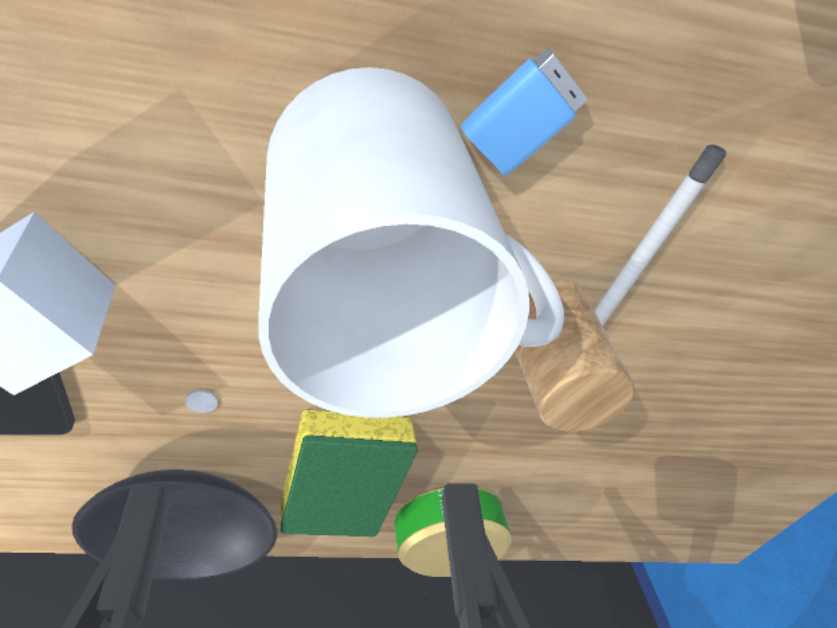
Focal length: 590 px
How far to the side of the end effector does the cylinder near (575,369) lie? Roughly is fine.
Answer:
11 centimeters right
my fingertips and the plug, less than 11 centimeters apart? Write 1 for yes and 0 for no.
Answer:
0
The gripper tips — how far from pixel (202,568)? Roughly is fine.
Answer:
roughly 36 centimeters
Should the end effector go left or right so it's aligned with the pen?
Answer:
right
Between the coin and the mug, which sits closer to the tool tip?
Answer:
the mug
Determine whether the sponge near (345,474) is within 10 centimeters of the end-effector fingertips. Write 1 for yes and 0 for no.
Answer:
0
how far do the fingers have to go forward to get to the cylinder near (575,369)
Roughly is fine.
Answer:
roughly 11 centimeters
tool tip to the block near (19,307), distance please
Roughly is fine.
Answer:
roughly 17 centimeters
